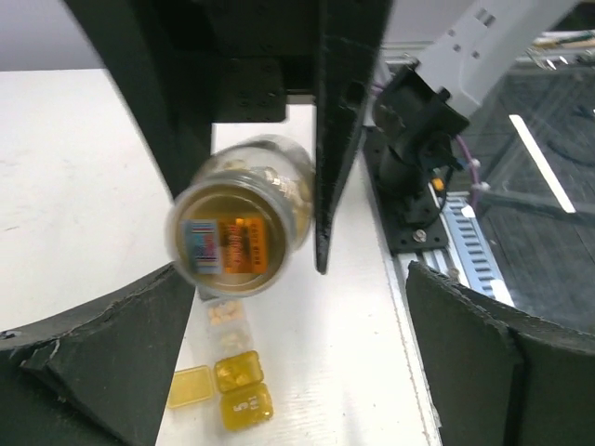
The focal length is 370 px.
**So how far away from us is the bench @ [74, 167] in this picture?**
455 millimetres

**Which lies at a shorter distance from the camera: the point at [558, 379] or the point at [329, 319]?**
the point at [558, 379]

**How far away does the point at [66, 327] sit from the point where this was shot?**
80 millimetres

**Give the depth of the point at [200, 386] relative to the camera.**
307 millimetres

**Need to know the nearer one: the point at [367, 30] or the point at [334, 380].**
the point at [367, 30]

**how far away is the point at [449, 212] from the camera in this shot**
447 millimetres

